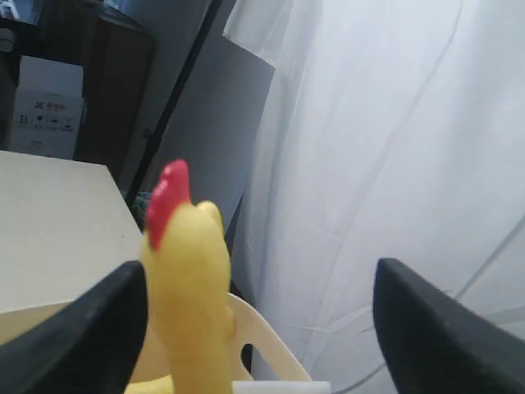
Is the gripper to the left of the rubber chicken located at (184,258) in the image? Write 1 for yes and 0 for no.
0
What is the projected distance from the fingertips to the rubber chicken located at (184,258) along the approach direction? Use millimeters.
Estimated 16mm.
